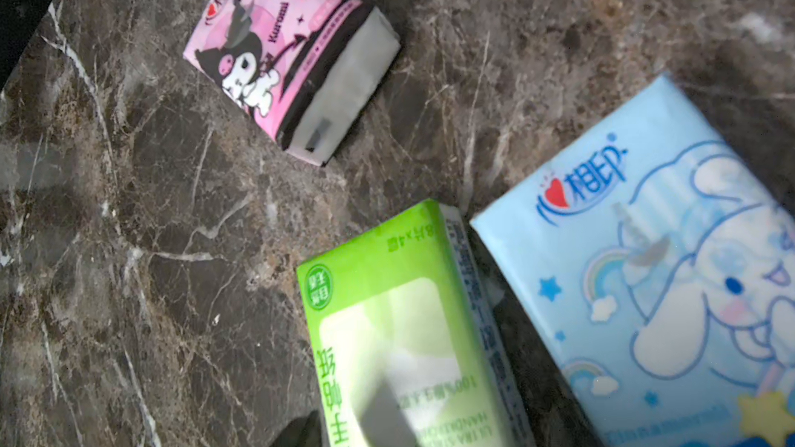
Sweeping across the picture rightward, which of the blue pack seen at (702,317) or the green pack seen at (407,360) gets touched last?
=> The blue pack.
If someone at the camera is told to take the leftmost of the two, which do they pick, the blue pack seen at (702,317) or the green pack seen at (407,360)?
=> The green pack.
